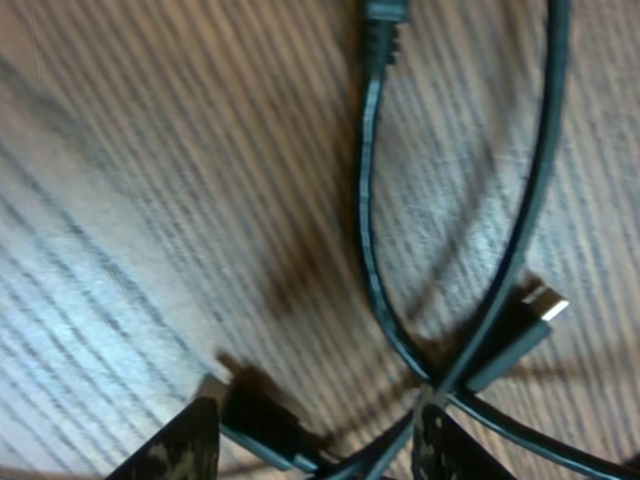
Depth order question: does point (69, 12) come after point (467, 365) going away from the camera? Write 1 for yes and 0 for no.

0

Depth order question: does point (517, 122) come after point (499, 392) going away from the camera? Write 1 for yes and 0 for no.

0

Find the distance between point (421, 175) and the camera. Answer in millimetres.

108 mm

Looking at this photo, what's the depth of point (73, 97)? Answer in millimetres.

101 mm

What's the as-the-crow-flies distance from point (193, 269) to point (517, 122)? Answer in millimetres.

78 mm

